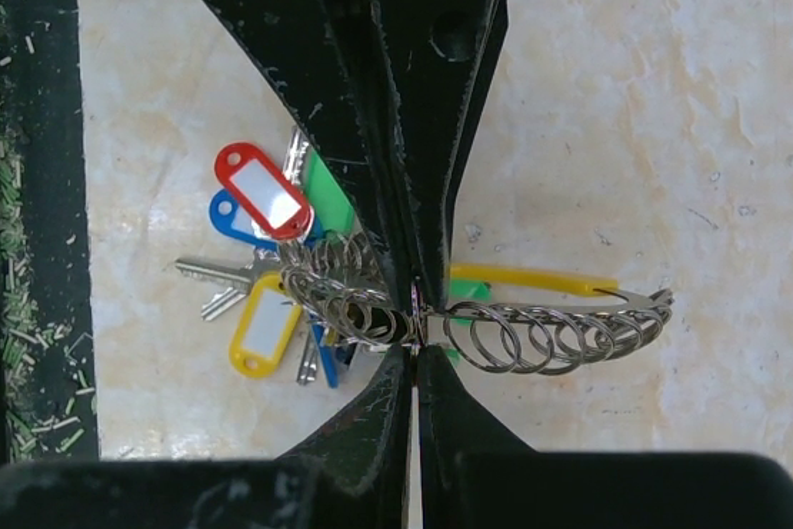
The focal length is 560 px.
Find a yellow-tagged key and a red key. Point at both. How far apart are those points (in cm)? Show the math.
Yellow-tagged key: at (270, 316), depth ≈ 24.2 cm
Red key: at (270, 199), depth ≈ 23.7 cm
Gap across the image ≈ 5.0 cm
Depth gap = 24.2 − 23.7 = 0.5 cm
Straight-line distance = √(gap across the image² + depth gap²) = √(5.0² + 0.5²) = 5.0 cm
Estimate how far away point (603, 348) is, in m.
0.14
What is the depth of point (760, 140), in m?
0.29
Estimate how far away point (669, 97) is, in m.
0.28
